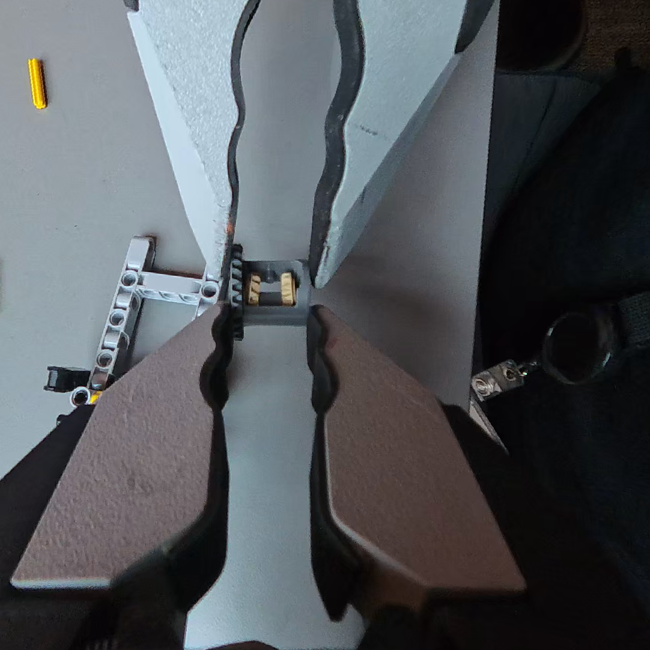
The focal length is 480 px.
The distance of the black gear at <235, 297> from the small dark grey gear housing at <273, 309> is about 1.2 cm.
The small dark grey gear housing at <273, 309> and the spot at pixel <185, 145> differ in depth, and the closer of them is the spot at pixel <185, 145>.
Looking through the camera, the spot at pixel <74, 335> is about 18.3 cm away.
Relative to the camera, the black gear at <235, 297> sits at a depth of 13.8 cm.
